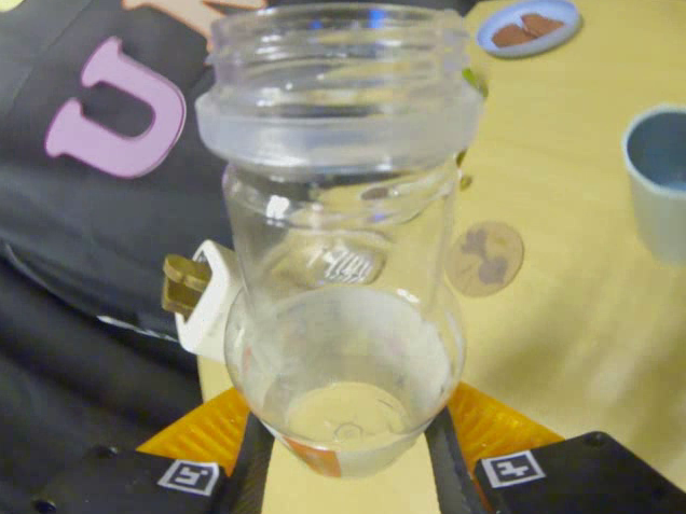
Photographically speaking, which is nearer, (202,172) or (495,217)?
(495,217)

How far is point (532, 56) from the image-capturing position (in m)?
0.414

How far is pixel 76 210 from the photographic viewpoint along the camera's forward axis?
2.042 feet

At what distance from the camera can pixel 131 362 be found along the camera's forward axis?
2.088ft

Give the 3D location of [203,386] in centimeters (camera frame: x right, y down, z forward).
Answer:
(-26.8, 28.8, 60.1)

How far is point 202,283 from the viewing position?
15.52 inches

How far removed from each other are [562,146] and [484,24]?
0.429 m

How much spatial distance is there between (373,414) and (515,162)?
1.237ft

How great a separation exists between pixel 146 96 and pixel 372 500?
83.4 centimetres

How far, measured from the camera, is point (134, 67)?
0.526 metres

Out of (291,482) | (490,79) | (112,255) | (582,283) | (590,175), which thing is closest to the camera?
(582,283)

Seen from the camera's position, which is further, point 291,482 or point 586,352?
point 291,482

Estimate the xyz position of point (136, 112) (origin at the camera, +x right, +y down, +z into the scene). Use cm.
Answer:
(-43.0, -33.5, 58.1)

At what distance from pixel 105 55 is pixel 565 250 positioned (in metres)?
0.864

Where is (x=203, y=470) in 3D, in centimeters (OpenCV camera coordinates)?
(-3.5, 6.3, 6.8)

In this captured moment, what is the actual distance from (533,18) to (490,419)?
2.242 feet

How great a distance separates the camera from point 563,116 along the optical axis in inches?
12.97

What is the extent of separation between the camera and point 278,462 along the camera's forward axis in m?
0.368

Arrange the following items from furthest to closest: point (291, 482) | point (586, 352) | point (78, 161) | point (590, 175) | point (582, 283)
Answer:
1. point (78, 161)
2. point (291, 482)
3. point (590, 175)
4. point (582, 283)
5. point (586, 352)

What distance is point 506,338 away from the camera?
0.902 feet

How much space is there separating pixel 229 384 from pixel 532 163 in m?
0.575

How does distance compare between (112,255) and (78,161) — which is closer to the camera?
(78,161)

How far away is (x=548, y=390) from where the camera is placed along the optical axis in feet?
0.725
